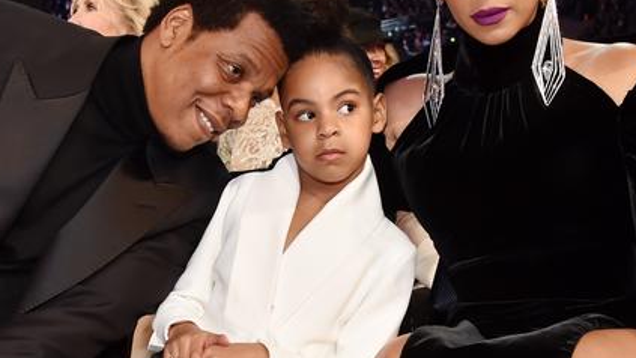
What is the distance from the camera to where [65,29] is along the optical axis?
2.53 m

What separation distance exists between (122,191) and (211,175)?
0.85 ft

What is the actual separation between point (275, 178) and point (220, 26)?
38 cm

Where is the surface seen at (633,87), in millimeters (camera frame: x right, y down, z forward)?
(583, -168, 1976)

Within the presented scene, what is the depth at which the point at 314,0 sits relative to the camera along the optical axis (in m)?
2.64

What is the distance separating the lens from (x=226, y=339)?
2.26 metres

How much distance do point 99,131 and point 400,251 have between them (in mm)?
747

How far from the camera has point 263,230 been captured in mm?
2429

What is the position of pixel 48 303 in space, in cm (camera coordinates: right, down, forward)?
(-59, 27, 237)

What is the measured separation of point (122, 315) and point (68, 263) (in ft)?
0.55

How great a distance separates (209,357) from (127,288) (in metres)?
0.33

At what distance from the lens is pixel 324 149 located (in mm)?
2399

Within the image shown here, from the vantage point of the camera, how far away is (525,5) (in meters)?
2.12

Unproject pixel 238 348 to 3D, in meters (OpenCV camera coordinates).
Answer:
(-0.16, 0.35, 2.21)

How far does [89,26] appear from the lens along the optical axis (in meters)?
4.09

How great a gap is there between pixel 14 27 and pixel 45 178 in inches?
14.1

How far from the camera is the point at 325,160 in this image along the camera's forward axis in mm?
2416

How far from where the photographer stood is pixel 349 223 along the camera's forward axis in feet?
7.83
